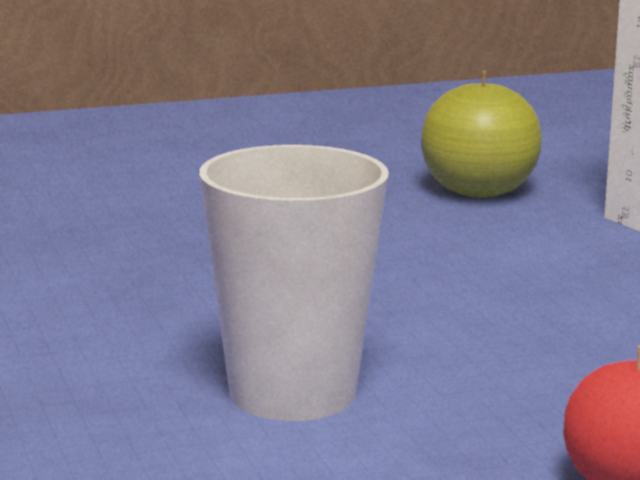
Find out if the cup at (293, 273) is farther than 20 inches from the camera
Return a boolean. true
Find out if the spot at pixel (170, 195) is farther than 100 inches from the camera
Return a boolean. false
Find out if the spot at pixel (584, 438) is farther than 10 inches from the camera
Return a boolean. true
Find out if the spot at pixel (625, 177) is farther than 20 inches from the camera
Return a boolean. true
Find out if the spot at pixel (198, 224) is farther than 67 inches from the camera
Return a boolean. false
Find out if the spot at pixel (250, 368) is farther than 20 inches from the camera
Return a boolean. true
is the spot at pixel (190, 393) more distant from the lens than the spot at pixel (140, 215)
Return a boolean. false
